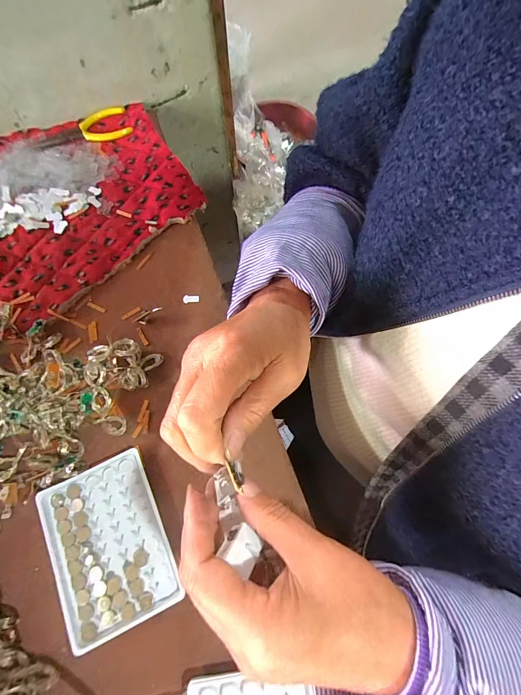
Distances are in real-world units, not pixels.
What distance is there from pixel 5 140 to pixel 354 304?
501 millimetres

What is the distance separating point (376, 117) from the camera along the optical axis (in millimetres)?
246

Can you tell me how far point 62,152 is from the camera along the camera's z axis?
0.411 m

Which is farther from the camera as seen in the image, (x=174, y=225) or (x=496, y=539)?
(x=174, y=225)

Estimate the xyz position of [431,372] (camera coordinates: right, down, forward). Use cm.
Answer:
(13.1, 1.9, 24.5)

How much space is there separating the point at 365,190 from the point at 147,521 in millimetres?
359

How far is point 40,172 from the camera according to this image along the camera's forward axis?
0.395m

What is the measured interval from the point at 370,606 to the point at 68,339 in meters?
0.343

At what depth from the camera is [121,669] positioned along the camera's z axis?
0.256m

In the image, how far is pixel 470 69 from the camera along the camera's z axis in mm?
163

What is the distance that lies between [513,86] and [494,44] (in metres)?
0.024

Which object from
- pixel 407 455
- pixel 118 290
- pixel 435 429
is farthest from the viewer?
pixel 118 290

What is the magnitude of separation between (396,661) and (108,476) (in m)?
0.252

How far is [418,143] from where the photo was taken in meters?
0.188

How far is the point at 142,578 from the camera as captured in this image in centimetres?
27.0

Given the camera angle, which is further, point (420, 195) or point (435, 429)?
point (435, 429)

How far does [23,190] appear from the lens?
1.266 ft

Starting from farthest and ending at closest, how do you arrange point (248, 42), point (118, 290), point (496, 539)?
point (248, 42) → point (118, 290) → point (496, 539)

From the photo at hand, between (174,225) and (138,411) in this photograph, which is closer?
(138,411)

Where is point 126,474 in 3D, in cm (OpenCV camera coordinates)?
(-12.3, 11.7, 29.5)

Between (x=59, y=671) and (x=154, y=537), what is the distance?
11.4cm

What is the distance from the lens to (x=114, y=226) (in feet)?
1.245

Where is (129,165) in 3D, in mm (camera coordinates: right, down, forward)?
(-166, -230, 406)
